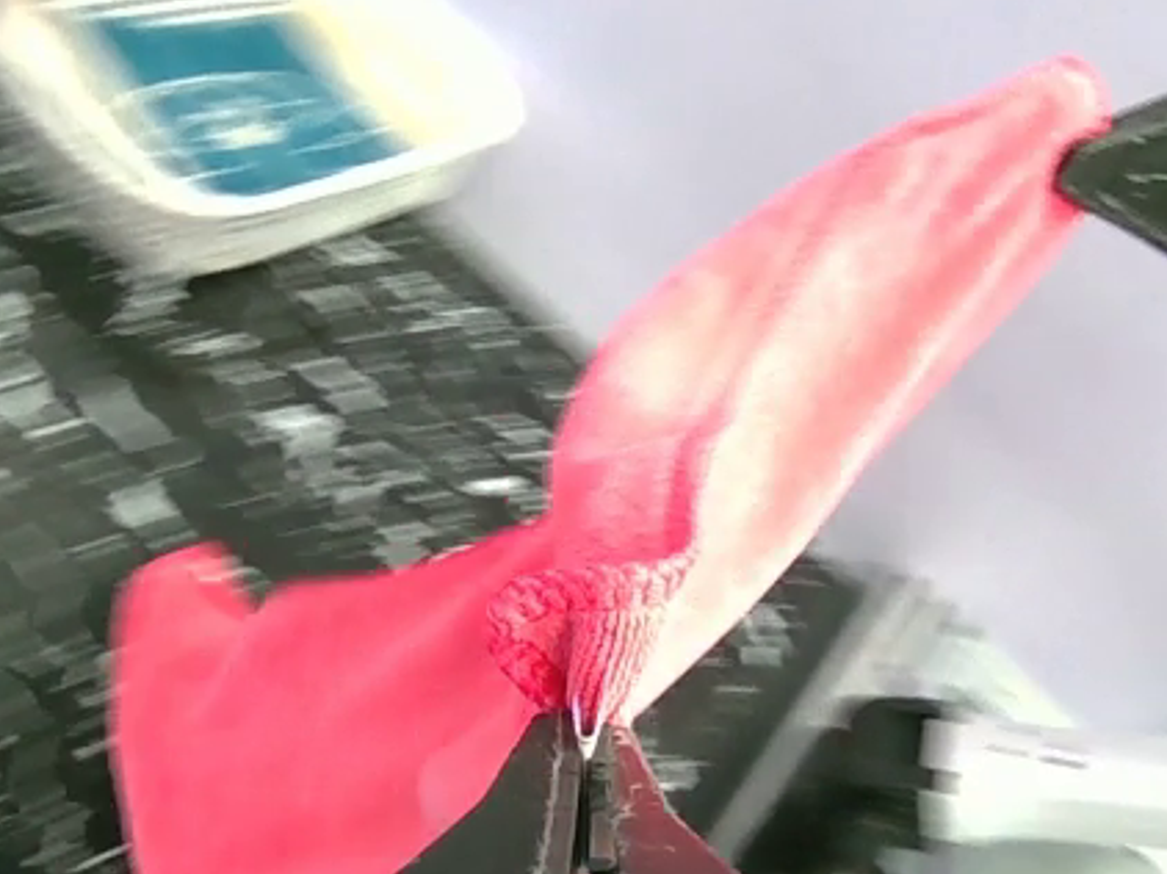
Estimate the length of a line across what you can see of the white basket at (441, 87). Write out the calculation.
True span ≈ 36.8 cm
Edges: (23, 118), (518, 91)
Apparent span = √((518 - 23)² + (118 - 91)²) = 496 px
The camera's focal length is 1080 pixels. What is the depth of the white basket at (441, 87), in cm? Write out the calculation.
Depth = focal length × true span / apparent span = 1080 × 36.8 / 496 = 80.1 cm
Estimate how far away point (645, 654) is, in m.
0.136
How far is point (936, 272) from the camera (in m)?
0.248
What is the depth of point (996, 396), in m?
0.806
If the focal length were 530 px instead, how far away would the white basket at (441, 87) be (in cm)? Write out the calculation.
Depth = focal length × true span / apparent span = 530 × 36.8 / 496 = 39.3 cm
